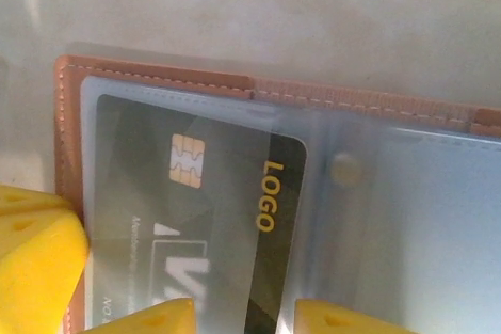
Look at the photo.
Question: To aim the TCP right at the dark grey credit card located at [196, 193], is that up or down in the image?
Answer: Should be up.

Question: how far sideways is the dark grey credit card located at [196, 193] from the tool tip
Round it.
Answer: Maybe 1 cm to the left.

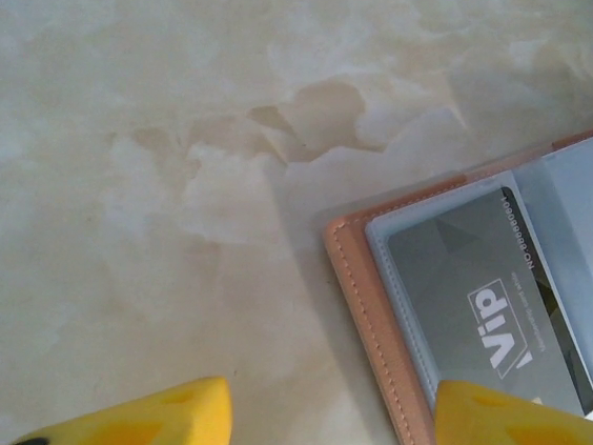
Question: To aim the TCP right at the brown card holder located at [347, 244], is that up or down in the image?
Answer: Should be up.

